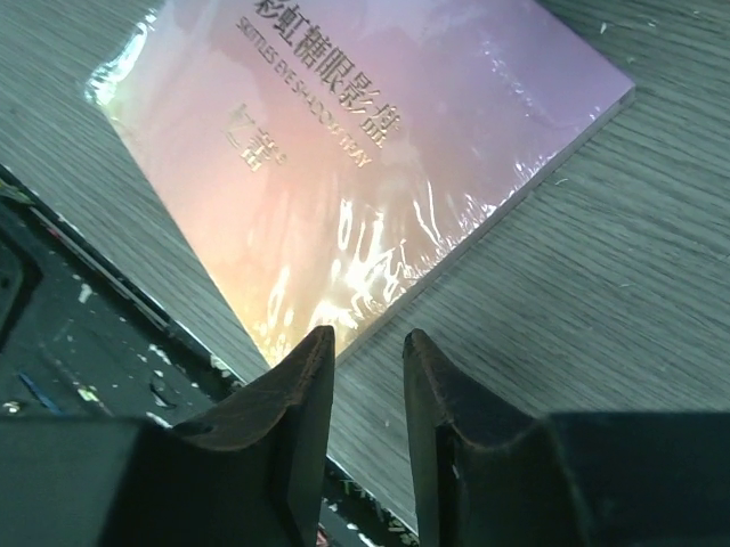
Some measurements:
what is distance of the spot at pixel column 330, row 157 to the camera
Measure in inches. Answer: 6.9 in.
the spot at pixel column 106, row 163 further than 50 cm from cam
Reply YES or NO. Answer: NO
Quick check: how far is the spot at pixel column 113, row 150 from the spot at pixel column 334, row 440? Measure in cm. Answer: approx 17.5 cm
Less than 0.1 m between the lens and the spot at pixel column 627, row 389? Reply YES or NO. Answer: NO
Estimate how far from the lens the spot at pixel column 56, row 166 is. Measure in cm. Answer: The spot at pixel column 56, row 166 sits about 25.9 cm away.
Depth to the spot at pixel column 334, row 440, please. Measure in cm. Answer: 18.0 cm, roughly.
